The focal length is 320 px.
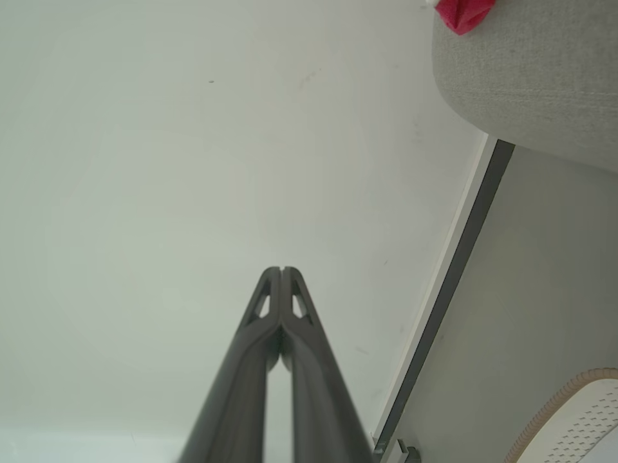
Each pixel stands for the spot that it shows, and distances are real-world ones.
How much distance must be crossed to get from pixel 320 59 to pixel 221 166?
0.834ft

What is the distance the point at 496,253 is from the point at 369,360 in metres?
0.428

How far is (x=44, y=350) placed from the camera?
727mm

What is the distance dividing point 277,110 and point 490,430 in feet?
2.493

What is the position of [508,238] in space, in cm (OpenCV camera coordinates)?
(39.8, 1.4, 65.0)

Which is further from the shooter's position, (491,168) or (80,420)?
(80,420)

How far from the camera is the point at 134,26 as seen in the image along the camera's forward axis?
497 millimetres

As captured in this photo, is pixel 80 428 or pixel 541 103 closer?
pixel 541 103

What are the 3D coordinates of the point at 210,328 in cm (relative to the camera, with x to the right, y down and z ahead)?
(-24.8, 24.5, 75.7)

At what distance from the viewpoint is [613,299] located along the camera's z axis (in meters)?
0.447

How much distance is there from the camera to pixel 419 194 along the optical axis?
0.678 m

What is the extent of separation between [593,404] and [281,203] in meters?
0.552

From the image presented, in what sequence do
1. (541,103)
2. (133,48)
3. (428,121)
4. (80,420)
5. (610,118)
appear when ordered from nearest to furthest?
(610,118)
(541,103)
(133,48)
(428,121)
(80,420)

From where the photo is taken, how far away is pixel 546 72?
212 mm

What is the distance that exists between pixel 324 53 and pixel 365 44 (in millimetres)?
70

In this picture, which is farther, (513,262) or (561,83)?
(513,262)

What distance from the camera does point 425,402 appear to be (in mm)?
857

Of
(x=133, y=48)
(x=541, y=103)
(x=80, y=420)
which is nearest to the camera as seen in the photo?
(x=541, y=103)

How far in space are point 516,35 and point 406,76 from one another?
384mm

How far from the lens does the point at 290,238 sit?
0.681m

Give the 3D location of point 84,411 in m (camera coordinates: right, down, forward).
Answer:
(-0.669, 0.533, 0.828)

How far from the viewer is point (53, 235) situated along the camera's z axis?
61.6cm

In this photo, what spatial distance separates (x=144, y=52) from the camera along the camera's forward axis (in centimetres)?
51.3
